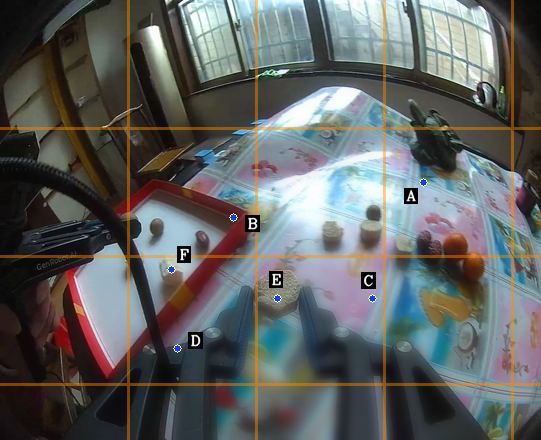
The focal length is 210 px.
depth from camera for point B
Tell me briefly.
Approximately 0.279 m.
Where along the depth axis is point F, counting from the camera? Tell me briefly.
0.214 m, roughly.
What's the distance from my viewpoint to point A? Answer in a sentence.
It's about 0.281 m away.
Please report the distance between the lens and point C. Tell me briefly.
About 0.182 m from the camera.
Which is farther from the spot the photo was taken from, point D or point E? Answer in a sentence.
Point E is further away.
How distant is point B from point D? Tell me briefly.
~0.223 m
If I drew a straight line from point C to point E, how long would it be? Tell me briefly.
Estimated: 0.119 m.
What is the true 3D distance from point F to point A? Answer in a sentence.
I'd say 0.403 m.
